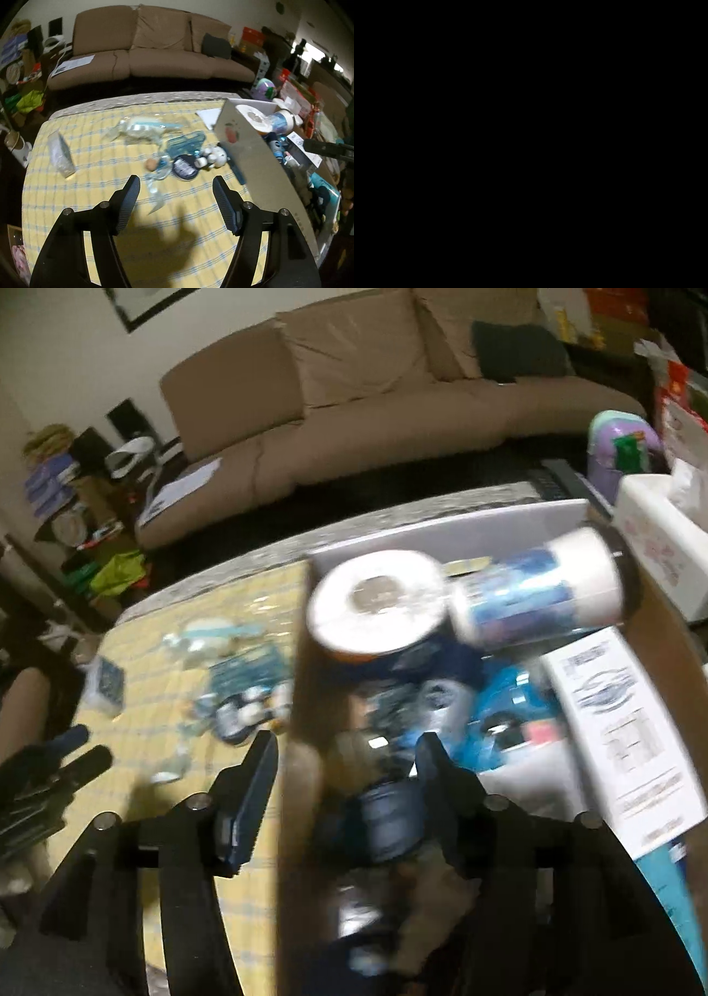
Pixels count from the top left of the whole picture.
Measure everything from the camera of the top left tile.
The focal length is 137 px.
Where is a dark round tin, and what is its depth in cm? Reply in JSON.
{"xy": [185, 168], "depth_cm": 26.1}
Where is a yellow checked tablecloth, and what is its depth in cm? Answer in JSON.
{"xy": [87, 195], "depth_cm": 19.3}
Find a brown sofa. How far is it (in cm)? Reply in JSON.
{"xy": [144, 50], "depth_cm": 91.5}
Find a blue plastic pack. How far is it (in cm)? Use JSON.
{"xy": [188, 144], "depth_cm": 28.0}
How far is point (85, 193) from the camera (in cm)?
19.5
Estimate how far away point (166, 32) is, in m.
0.962
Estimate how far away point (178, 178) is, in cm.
25.4
